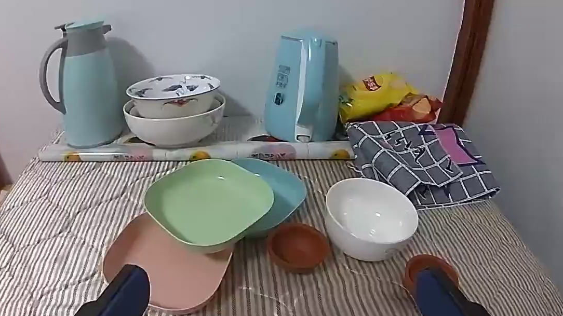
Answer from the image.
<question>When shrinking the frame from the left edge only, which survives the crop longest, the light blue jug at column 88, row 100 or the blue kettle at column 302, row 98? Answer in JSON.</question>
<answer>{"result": "the blue kettle"}</answer>
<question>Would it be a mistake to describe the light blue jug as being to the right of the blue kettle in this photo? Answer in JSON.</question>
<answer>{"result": "yes"}</answer>
